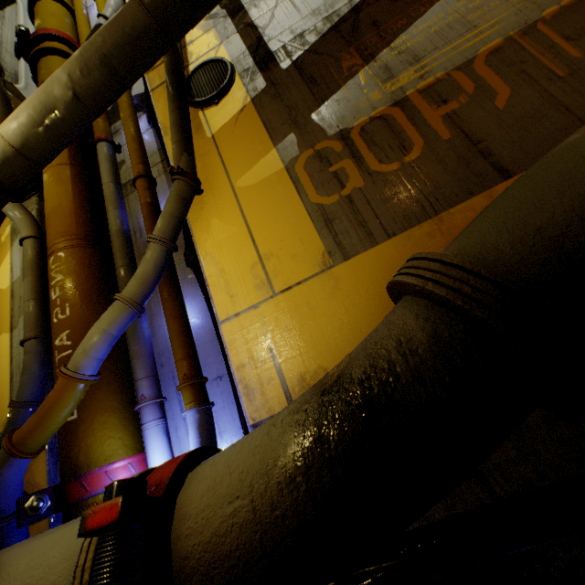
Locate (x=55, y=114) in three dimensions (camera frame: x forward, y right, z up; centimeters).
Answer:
(310, -252, 189)

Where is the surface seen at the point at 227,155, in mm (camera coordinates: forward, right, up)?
(3674, -821, 1716)

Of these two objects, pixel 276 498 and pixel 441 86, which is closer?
pixel 276 498

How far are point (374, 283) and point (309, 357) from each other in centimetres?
90

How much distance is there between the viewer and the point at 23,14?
638 centimetres

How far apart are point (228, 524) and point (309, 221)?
2.53 m

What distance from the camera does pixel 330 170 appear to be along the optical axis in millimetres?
3145

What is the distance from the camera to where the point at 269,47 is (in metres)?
3.99

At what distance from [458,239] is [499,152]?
1.84 meters

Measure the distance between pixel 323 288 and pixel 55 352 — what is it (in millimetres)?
3094

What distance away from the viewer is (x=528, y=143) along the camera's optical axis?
102 inches

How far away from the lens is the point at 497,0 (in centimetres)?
310

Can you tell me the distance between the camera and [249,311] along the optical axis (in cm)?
297

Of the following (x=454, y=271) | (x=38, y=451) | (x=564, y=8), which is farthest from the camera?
(x=564, y=8)

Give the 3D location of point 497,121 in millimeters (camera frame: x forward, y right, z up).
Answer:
(2732, 1917, 1601)

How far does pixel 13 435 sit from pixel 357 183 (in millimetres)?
3953

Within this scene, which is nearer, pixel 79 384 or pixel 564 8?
pixel 79 384

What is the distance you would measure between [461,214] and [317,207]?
1.33 metres

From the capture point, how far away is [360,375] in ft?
4.42

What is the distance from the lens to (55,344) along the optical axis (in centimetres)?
333

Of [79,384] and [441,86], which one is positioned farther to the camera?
[441,86]

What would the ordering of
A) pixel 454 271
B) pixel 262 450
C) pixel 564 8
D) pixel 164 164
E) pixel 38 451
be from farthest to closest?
pixel 164 164
pixel 564 8
pixel 38 451
pixel 262 450
pixel 454 271

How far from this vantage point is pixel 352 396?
131cm
